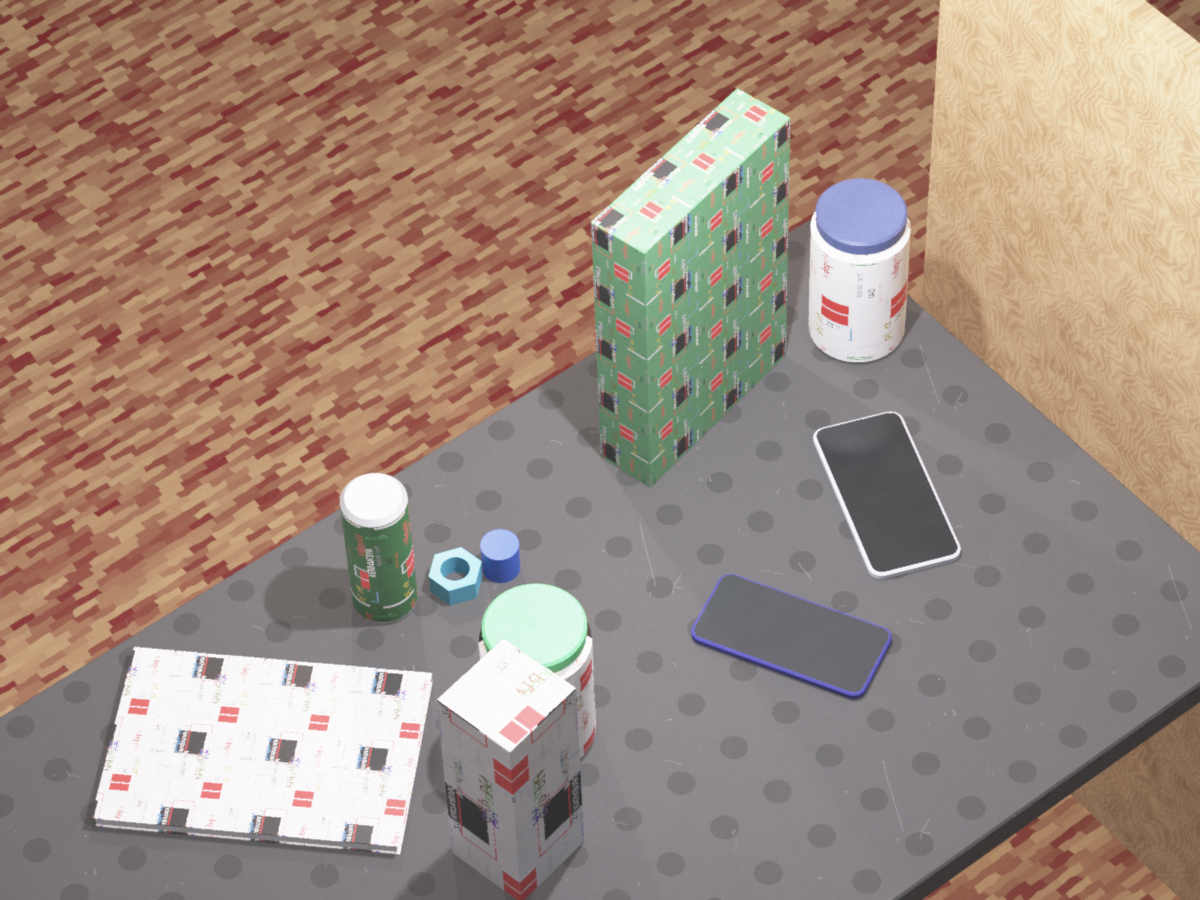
Next: depth of pixel column 339, row 122 minus depth of the cylinder at column 500, row 556. [m] Use a full sentence. The range offset of pixel column 339, row 122 beyond the cylinder at column 500, row 556 is 1.40 meters.
Is it the phone at column 791, row 636 or pixel column 843, row 138 that's farther from the camera? Use a full sentence. Comparing pixel column 843, row 138 and the phone at column 791, row 636, the more distant object is pixel column 843, row 138.
What distance separates pixel column 390, row 705 from the camera, in m? Use a full sentence. The camera is separated from pixel column 390, row 705 by 3.00 meters.
Give an estimate of the distance between pixel column 390, row 705 and the phone at column 791, row 636. [m] Use a full sentence. As the crow flies, pixel column 390, row 705 to the phone at column 791, row 636 is 0.32 meters.
